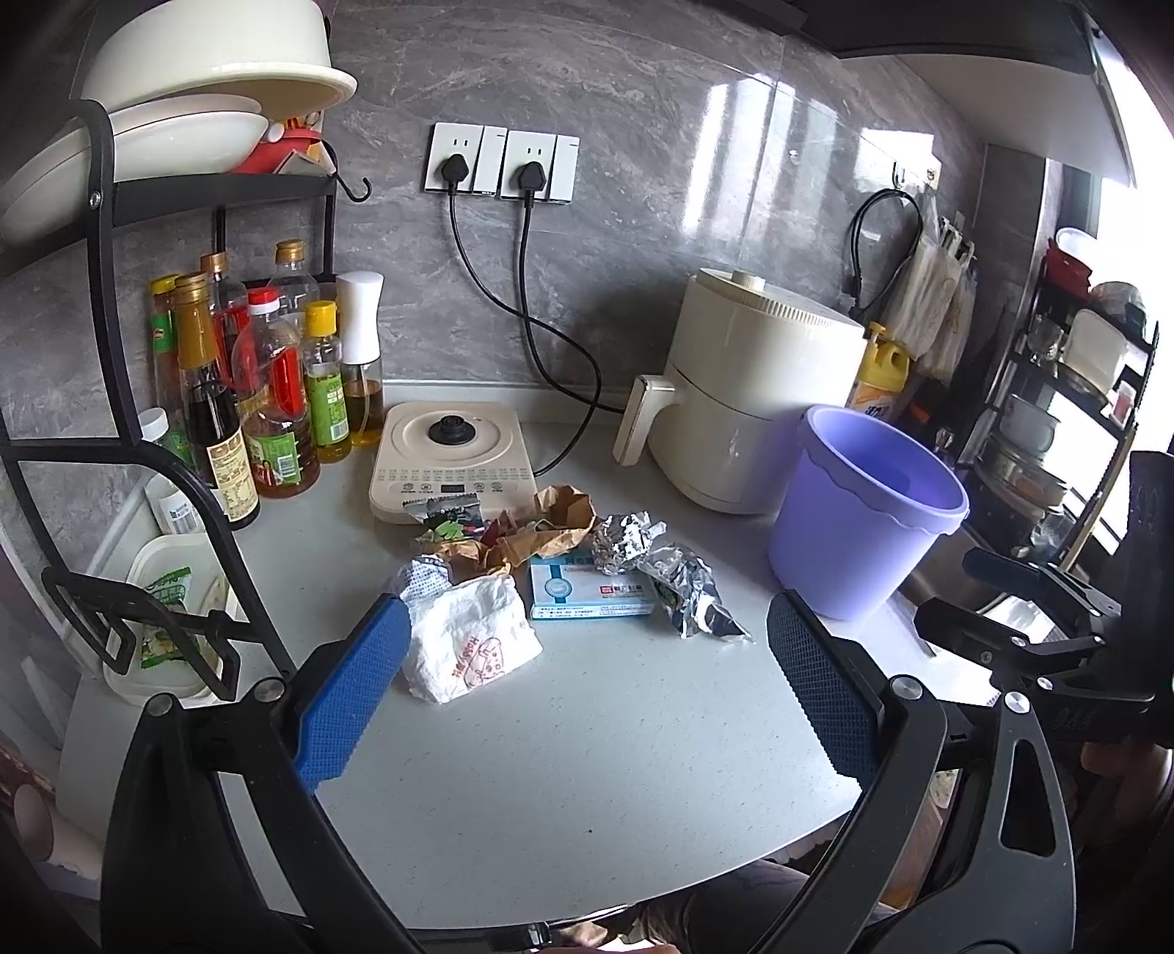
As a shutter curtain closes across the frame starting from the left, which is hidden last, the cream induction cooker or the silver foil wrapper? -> the silver foil wrapper
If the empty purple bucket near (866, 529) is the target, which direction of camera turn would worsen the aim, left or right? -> left
